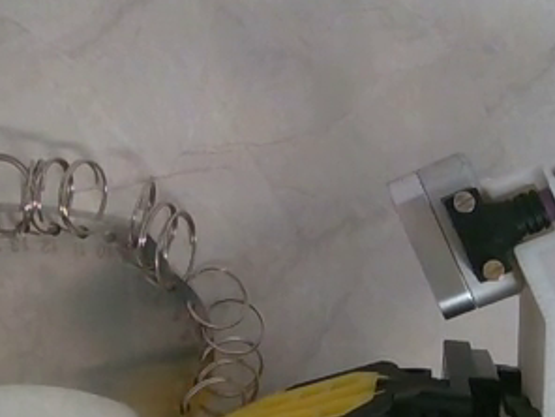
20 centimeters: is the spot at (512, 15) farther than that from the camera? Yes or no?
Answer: Yes
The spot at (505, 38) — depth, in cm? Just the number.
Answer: 40.6
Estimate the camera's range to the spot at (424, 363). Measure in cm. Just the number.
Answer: 33.0
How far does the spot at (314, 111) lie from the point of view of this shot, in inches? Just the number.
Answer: 11.9
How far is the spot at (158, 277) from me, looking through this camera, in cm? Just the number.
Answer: 24.4
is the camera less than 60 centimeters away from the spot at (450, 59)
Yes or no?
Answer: Yes
